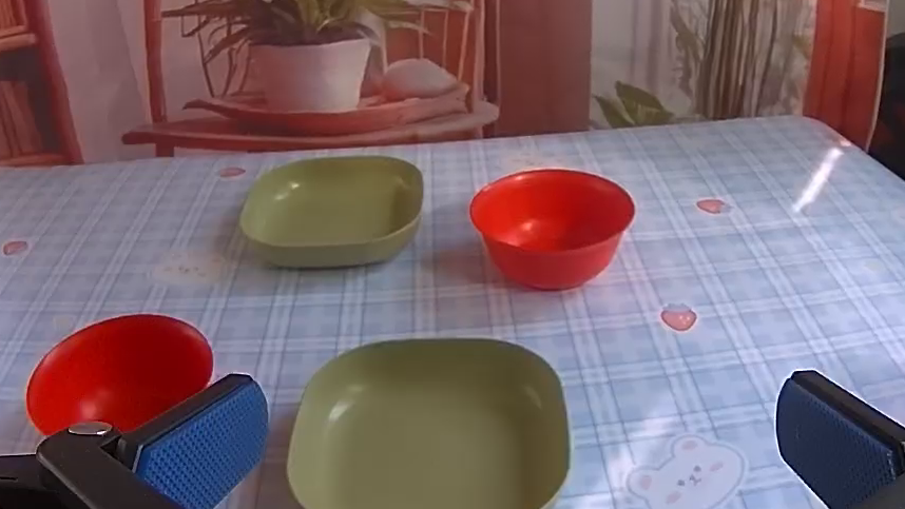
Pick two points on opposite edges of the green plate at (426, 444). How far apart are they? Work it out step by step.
Real size ≈ 14.9 cm
Edges: (291, 444), (569, 444)
Size in pixels = 569 - 291 = 278 px
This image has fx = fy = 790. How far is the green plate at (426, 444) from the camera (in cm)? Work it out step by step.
Depth = focal length · real size / size in pixels = 790 · 14.9 / 278 = 42.3 cm
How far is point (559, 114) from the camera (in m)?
0.982
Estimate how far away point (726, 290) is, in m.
0.561
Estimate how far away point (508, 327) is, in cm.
52.9
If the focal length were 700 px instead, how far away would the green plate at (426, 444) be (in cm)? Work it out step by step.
Depth = focal length · real size / size in pixels = 700 · 14.9 / 278 = 37.5 cm
